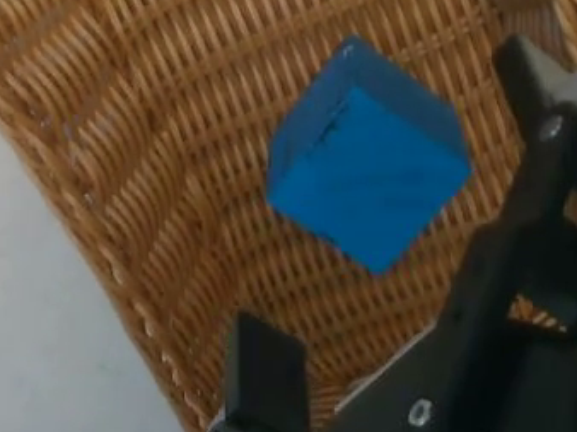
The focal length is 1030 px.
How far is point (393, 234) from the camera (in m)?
0.352
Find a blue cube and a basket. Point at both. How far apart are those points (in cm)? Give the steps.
Blue cube: pixel (367, 151), depth ≈ 33.3 cm
Basket: pixel (140, 144), depth ≈ 38.7 cm
Gap across the image ≈ 8.0 cm
Depth gap = 38.7 - 33.3 = 5.4 cm
Straight-line distance = sqrt(gap across the image^2 + depth gap^2) = sqrt(8.0^2 + 5.4^2) = 9.7 cm
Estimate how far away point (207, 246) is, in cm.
41.7
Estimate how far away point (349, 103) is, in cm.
32.4
